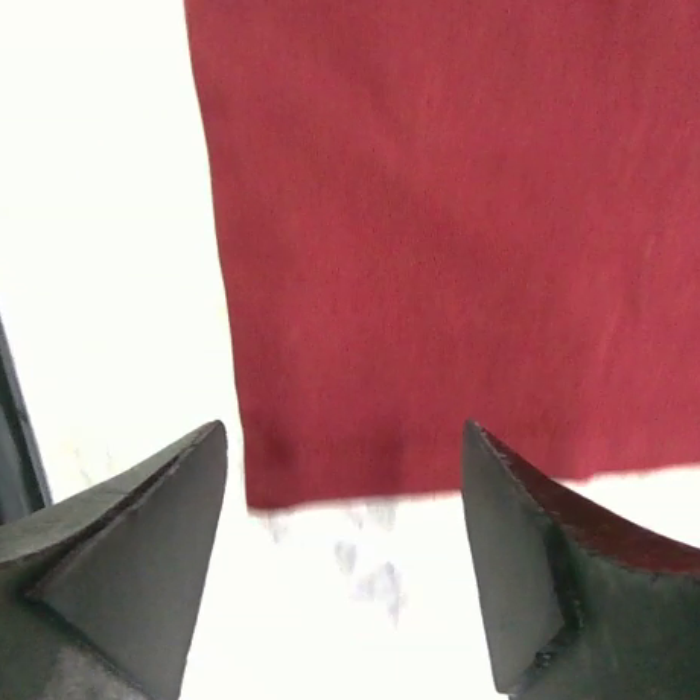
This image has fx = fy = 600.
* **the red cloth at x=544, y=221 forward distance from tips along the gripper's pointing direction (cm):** 6.9
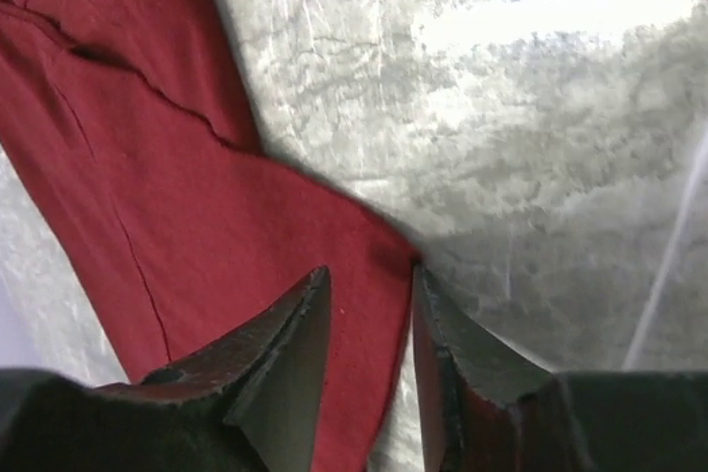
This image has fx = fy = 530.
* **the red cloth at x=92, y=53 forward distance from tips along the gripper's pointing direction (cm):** 10.5
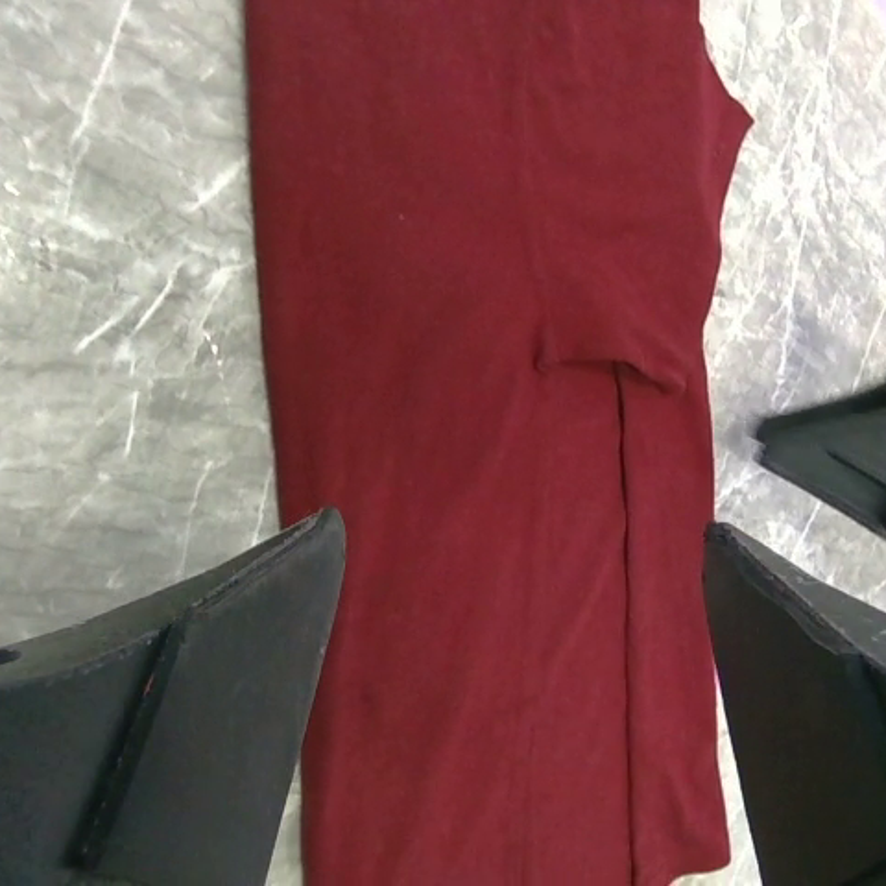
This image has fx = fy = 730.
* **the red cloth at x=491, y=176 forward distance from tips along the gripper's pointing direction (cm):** 20.0
